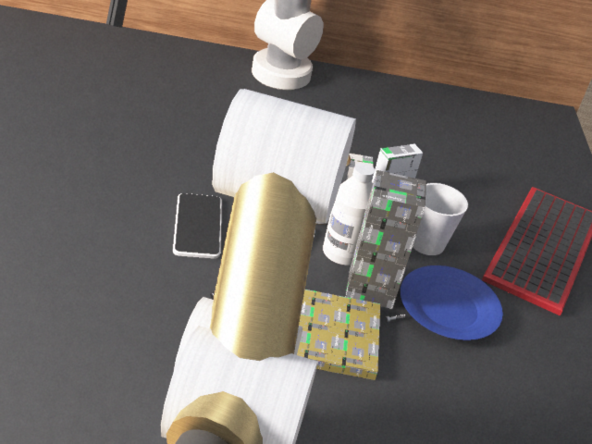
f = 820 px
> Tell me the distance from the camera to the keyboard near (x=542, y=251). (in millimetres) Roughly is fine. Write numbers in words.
One thousand three hundred seventy-six millimetres.
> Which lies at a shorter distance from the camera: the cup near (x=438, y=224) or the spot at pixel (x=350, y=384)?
The spot at pixel (x=350, y=384).
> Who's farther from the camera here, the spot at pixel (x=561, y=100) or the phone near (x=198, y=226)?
The spot at pixel (x=561, y=100).
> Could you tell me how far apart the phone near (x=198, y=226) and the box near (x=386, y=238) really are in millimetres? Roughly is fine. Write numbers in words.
Three hundred sixteen millimetres.
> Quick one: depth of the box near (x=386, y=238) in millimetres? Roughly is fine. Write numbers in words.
One thousand one hundred fifty millimetres.
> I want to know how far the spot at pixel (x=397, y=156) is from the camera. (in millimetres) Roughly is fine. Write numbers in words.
One thousand three hundred ninety millimetres.
